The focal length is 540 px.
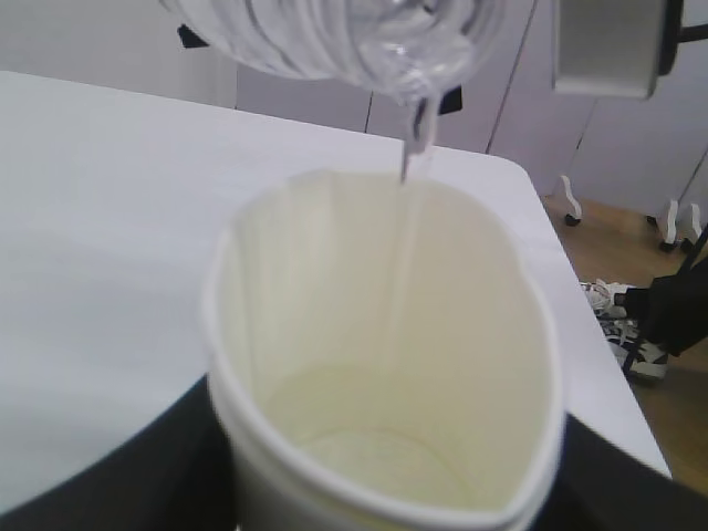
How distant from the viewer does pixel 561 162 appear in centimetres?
195.6

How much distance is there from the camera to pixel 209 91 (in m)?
1.433

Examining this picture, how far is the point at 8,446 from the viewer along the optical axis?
20.0 cm

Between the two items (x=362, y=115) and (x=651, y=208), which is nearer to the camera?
(x=362, y=115)

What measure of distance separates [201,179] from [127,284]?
0.131 m

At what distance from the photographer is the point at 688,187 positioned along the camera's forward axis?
204.9 centimetres

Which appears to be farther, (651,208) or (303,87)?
(651,208)

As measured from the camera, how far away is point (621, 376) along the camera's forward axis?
0.942ft

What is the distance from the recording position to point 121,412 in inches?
8.65

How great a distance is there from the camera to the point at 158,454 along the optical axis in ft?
0.222

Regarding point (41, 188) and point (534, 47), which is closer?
point (41, 188)

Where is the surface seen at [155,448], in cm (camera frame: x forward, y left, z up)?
(6.9, 2.5, -2.5)

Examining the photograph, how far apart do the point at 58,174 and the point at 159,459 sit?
35.8 centimetres

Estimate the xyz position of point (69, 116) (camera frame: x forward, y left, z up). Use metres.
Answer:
(0.449, 0.233, 0.107)

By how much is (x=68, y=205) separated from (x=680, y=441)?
1.326 metres

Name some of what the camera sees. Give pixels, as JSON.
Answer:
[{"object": "cup", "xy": [387, 376]}]

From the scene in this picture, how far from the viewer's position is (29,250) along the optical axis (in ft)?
0.971

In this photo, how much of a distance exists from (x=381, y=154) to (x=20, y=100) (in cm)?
30.8
